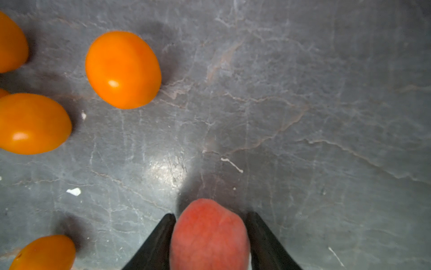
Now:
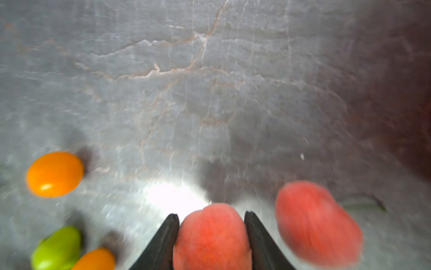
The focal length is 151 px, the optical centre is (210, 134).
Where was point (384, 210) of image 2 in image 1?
out of view
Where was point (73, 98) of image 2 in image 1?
out of view
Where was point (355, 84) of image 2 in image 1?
out of view
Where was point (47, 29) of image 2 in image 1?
out of view
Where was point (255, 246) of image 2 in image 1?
on the gripper
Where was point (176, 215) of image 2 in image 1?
on the gripper
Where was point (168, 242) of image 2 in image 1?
on the gripper
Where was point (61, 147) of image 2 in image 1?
out of view
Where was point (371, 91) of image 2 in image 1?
out of view
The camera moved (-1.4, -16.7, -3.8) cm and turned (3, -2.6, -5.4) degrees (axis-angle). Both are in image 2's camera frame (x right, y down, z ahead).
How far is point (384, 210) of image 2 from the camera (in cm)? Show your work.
Same point in image 1: out of view, so can't triangulate
Estimated depth: about 9.8 cm
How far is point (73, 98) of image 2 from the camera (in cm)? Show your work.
Same point in image 1: out of view, so can't triangulate
Estimated depth: about 13.3 cm
